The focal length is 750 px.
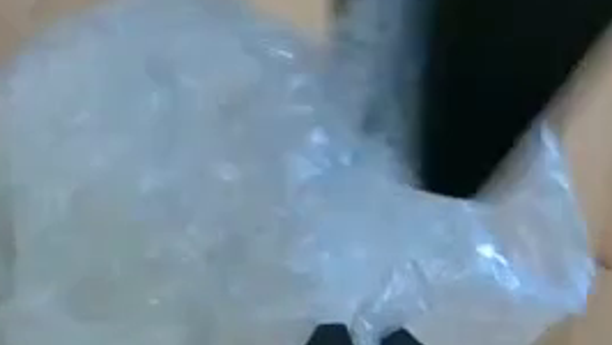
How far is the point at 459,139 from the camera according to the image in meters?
0.097

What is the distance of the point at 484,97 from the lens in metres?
0.095

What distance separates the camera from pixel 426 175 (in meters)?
0.100

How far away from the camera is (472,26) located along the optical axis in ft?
0.299

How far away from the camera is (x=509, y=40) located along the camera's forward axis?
0.092 m

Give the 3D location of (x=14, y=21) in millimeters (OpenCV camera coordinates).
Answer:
(-121, -62, 313)

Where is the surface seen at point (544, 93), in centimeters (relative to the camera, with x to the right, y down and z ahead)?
(3.0, -1.0, 9.5)

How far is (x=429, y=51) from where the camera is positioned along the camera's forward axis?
0.306 ft

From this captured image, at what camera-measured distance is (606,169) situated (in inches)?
10.53

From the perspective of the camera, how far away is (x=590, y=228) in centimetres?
25.4

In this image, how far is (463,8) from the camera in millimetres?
90
